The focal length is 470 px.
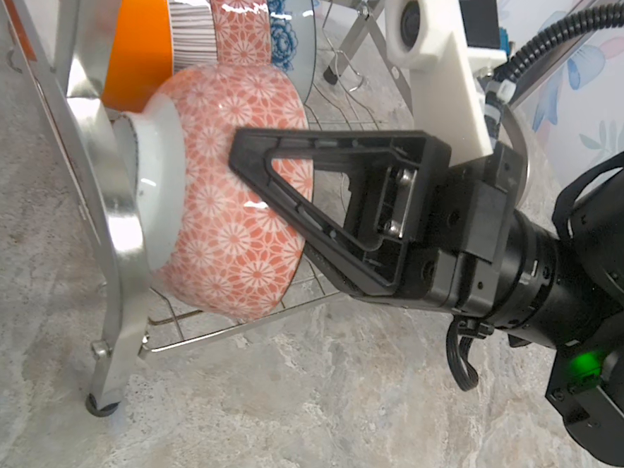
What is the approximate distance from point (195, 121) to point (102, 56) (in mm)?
42

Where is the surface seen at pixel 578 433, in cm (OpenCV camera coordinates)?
(14.5, 10.1, 22.9)

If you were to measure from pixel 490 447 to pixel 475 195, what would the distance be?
12.05 inches

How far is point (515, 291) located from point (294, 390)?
18.2cm

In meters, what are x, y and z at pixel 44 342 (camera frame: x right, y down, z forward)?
(-0.146, 0.059, 0.283)

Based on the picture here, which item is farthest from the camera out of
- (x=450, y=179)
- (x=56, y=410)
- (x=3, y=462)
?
(x=56, y=410)

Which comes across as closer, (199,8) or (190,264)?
(190,264)

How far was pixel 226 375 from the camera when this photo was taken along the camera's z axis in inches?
12.58

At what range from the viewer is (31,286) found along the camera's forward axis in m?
0.295

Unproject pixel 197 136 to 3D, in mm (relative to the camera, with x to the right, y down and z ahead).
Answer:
(-44, -35, 207)

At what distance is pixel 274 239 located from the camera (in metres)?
0.215

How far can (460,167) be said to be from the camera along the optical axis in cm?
21.0

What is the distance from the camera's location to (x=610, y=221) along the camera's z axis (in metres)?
0.200

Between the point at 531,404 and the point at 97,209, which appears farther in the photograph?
the point at 531,404

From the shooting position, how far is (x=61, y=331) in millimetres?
290

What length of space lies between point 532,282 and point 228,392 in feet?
0.668

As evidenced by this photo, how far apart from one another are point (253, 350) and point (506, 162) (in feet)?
0.722

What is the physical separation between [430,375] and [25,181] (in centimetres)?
32.4

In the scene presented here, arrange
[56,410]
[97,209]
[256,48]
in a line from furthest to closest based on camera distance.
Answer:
[256,48] → [56,410] → [97,209]

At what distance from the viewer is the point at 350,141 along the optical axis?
204 mm

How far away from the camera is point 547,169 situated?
2.379ft

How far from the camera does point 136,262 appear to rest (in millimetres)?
183

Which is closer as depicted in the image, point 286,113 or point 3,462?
point 286,113
